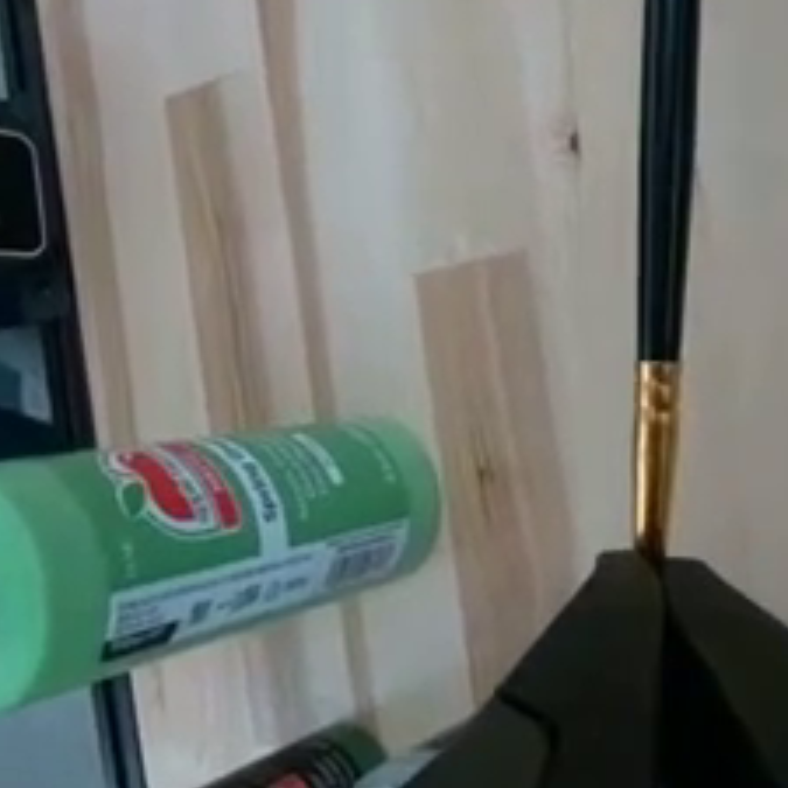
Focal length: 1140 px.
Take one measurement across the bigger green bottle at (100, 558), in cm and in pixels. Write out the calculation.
Actual size ≈ 4.5 cm
Endpoints: (69, 456), (132, 664)
Size in the image = √((132 - 69)² + (664 - 456)²) = 217 px
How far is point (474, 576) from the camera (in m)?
0.325
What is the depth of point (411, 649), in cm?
33.7
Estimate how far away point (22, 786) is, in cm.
172.8
